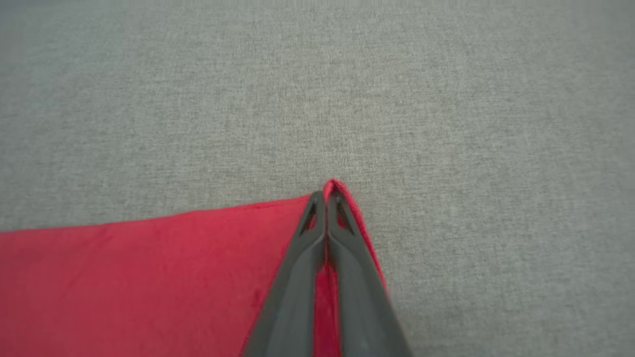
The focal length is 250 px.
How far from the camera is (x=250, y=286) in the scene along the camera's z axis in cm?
9.9

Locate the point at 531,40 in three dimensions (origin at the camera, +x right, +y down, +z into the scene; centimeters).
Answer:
(13.3, -8.6, 14.9)

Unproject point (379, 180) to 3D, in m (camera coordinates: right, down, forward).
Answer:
(0.029, 0.001, 0.118)

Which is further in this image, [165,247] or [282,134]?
[282,134]

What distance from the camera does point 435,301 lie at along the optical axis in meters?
0.103

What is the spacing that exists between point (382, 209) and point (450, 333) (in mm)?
57

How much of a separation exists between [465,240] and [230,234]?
0.103 meters

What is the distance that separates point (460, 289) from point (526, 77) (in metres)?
0.126

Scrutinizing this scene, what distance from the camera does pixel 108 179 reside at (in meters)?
0.116

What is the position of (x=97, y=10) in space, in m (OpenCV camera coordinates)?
(-0.151, -0.116, 0.161)

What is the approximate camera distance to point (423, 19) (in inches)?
6.02

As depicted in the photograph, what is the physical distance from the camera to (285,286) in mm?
63

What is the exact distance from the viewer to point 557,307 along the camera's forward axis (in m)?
0.104

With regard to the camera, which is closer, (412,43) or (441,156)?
(441,156)

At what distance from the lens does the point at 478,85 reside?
13.6 centimetres

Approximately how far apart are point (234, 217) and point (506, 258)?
0.399ft

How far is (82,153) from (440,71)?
0.194 metres

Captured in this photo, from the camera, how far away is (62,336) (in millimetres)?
92

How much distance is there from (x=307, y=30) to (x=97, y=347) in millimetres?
183

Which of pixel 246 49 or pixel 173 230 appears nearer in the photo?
pixel 173 230

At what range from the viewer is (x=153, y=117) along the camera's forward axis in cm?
12.7
